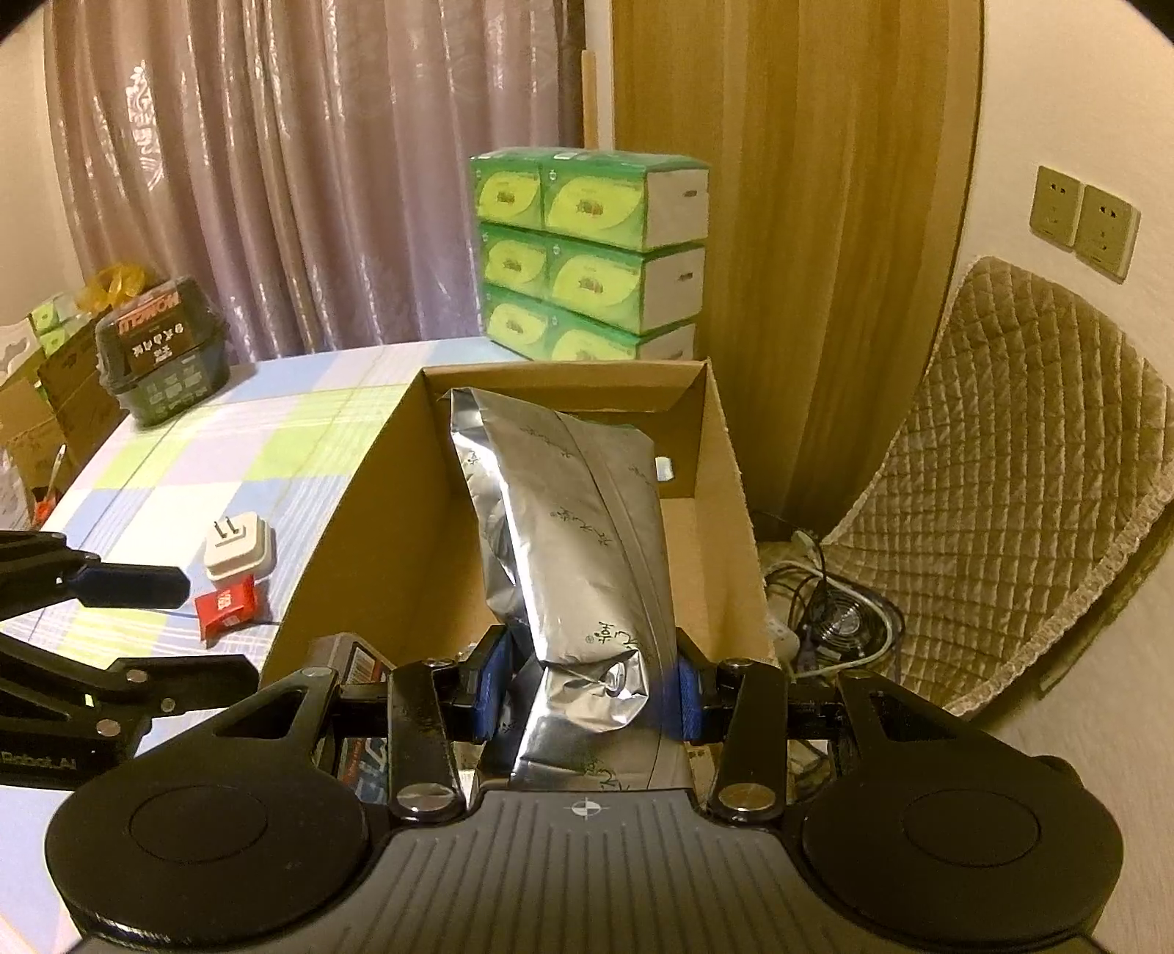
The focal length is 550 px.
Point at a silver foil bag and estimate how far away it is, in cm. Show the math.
Pixel: (560, 488)
Opposite edges: (487, 598), (669, 575)
Size in the image = √((669 - 487)² + (598 - 575)²) = 183 px
Physical size ≈ 4.0 cm
Distance from the camera = focal length · physical size / size in the image = 550 · 4.0 / 183 = 12.0 cm
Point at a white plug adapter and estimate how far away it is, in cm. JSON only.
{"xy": [238, 544], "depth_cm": 39.7}
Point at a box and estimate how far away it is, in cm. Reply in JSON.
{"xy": [536, 329], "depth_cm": 59.7}
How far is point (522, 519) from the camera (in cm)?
11.1
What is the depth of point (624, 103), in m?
0.500
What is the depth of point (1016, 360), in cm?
46.5
